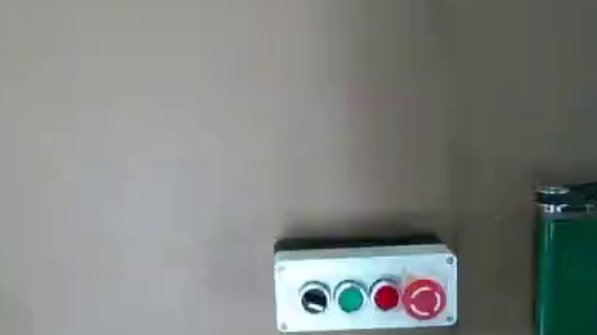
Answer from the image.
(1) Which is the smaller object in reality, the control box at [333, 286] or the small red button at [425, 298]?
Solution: the small red button
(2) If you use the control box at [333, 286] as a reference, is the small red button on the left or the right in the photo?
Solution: right
